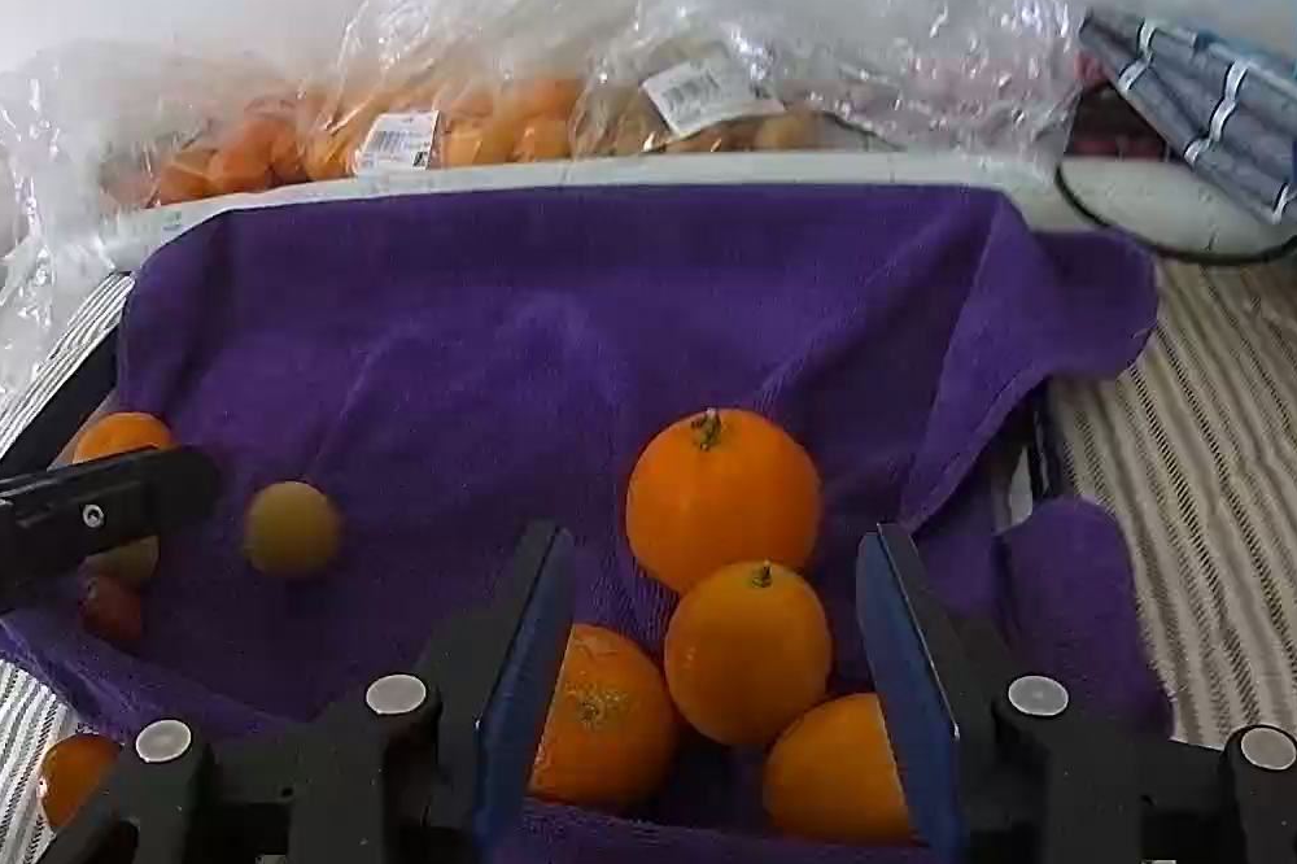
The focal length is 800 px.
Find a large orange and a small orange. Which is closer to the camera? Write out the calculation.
Large orange: at (725, 489), depth ≈ 15.8 cm
Small orange: at (747, 642), depth ≈ 13.3 cm
Compare the depths: 13.3 < 15.8
Closer to the camera: small orange
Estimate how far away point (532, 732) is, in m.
0.082
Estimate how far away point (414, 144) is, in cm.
36.7
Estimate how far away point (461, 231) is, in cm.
28.9
